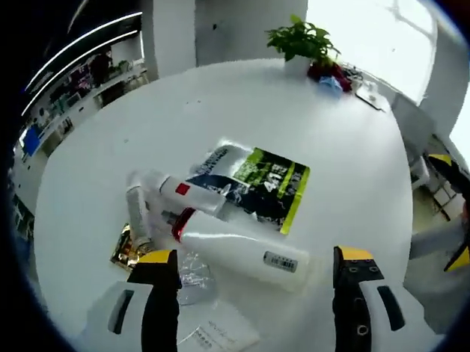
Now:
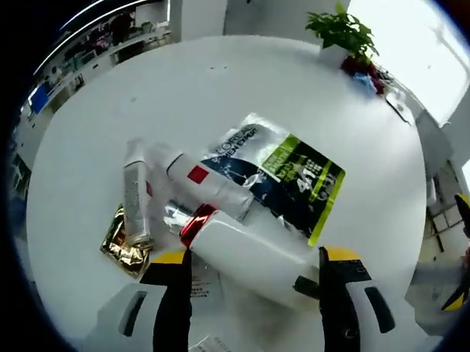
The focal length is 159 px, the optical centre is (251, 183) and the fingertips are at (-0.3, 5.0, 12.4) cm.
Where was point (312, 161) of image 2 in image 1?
[277, 165]
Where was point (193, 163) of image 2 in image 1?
[178, 181]
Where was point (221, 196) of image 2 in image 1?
[202, 202]
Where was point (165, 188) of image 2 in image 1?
[159, 203]
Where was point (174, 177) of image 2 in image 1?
[166, 194]
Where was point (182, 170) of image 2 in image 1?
[171, 188]
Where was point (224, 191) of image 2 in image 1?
[204, 198]
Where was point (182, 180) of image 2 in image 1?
[172, 195]
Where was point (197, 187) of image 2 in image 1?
[182, 198]
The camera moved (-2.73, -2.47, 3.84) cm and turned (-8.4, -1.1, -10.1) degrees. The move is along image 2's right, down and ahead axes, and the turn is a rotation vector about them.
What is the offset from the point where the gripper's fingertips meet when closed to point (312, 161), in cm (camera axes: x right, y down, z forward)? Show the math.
In image 1: (277, 165)
Lens distortion: too large to triangulate
Depth by eye ≈ 19.4 cm
Right of the camera ≈ 8.0 cm
Down from the camera ≈ -2.9 cm
Offset = (right, down, depth) - fingertips = (8.0, -2.9, 19.4) - (-0.3, 5.0, 12.4) = (8.3, -7.9, 7.0) cm
If I closed now, would that point be between the fingertips? no
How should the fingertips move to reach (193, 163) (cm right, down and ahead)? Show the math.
In image 1: (178, 181)
Lens distortion: small
Without the rotation = (178, 181) rotated by (8.4, 1.1, 10.1) degrees = (184, 145)
Disparity in y = 145 - 163 = -18 px
Pixels from centre = 145 - 183 = -38 px
Depth = (focal length * move down - pixels from centre * move ahead) / disparity = (159 * (-2.47) - (-38) * 3.84) / (-18) = (-392.73 - (-145.92)) / (-18) = -246.81 / (-18) = 13.7 cm
Right of the camera ≈ -5.2 cm
Down from the camera ≈ -1.8 cm
Offset = (right, down, depth) - fingertips = (-5.2, -1.8, 13.7) - (-0.3, 5.0, 12.4) = (-4.9, -6.8, 1.3) cm
If I closed now, would that point be between the fingertips? no
